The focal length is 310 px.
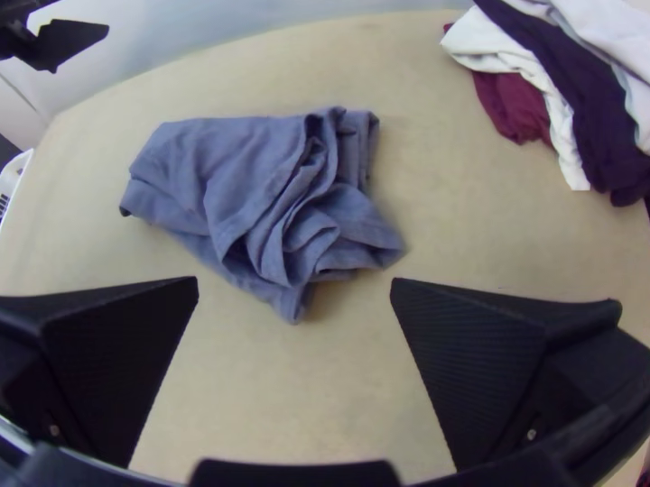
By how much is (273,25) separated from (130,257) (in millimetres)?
532

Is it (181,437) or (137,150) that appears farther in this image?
(137,150)

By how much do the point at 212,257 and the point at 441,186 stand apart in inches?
8.89

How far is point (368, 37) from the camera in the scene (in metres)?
0.364

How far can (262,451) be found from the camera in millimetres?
217

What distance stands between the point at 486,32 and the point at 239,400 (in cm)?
44.2

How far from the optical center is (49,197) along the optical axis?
43.6 centimetres

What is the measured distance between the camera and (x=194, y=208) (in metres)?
0.263

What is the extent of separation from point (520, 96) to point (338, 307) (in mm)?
266

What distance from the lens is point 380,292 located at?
24.7 centimetres

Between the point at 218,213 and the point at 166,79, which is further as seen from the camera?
the point at 166,79

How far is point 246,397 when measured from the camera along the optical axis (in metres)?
0.237

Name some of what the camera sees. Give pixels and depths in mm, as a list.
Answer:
- shirt (268, 198): 236 mm

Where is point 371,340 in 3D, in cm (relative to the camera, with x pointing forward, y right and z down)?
(23.5, 3.7, 7.7)

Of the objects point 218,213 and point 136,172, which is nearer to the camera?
point 218,213

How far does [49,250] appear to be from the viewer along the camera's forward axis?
0.375 m

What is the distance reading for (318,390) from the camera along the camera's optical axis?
229mm

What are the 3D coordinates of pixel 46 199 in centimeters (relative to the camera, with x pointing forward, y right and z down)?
(43.5, -56.1, -6.9)
